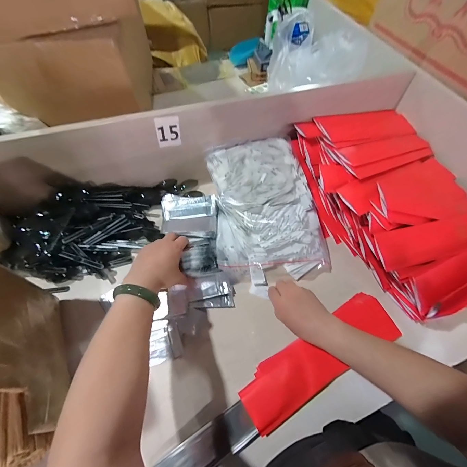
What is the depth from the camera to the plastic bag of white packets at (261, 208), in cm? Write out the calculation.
Edges: (220, 148), (266, 298)
Actual size across the view ≈ 37.4 cm
Size in the image = √((266 − 220)² + (298 − 148)²) = 157 px
Focal length ≈ 230 px
Distance from the camera = focal length × actual size / size in the image = 230 × 37.4 / 157 = 54.8 cm
